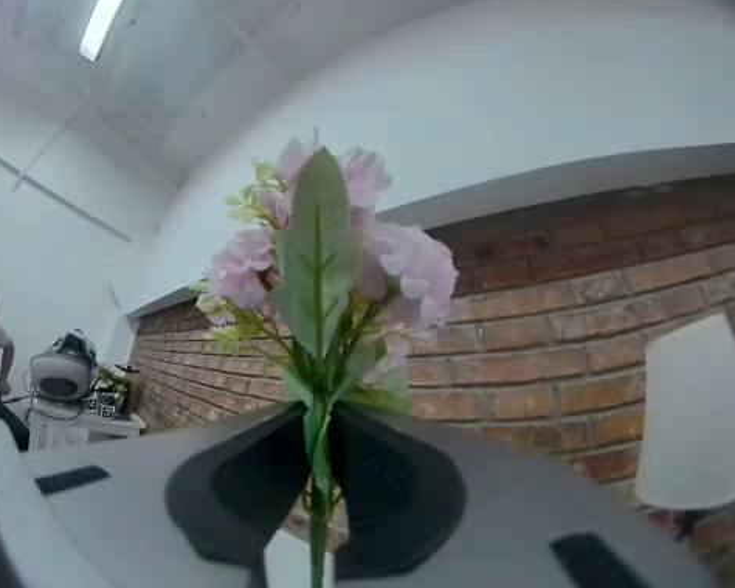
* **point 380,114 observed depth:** 57 cm
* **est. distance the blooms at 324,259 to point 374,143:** 56 cm
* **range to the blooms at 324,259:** 9 cm
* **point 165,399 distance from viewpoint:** 79 cm
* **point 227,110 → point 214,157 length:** 44 cm
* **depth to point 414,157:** 45 cm
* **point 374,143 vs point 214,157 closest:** point 374,143
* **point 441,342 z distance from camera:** 44 cm
